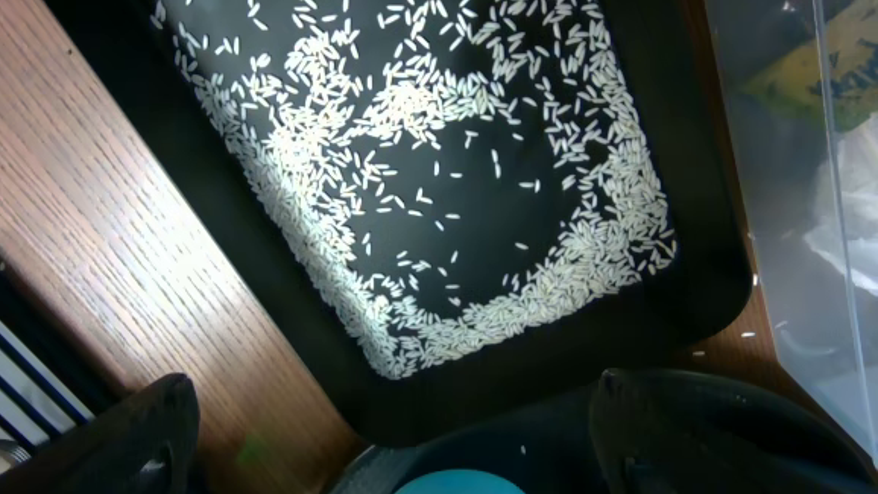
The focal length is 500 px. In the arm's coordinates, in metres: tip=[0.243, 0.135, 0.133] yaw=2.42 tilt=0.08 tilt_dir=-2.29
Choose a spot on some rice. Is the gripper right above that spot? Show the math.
Rice: at (436, 146)
Where the gripper would land: (396, 184)
Error right in the image ≈ 0.017 m
Error up in the image ≈ 0.018 m
Image right, in the arm's axes = (cos(yaw), sin(yaw)) = (cos(2.42), sin(2.42)) = (-0.751, 0.661)
Image up, in the arm's axes = (-sin(yaw), cos(yaw)) = (-0.661, -0.751)
Move = error right * image right + error up * image up = 0.017 * (-0.751, 0.661) + 0.018 * (-0.661, -0.751) = (-0.025, -0.002) m
Goal = tip + move = (0.243, 0.135) + (-0.025, -0.002) = (0.218, 0.133) m
Distance to move = sqrt((-0.025)^2 + (-0.002)^2) = 0.025 m
Lined up (within 0.02 m)? 0.025 >= 0.02, so no
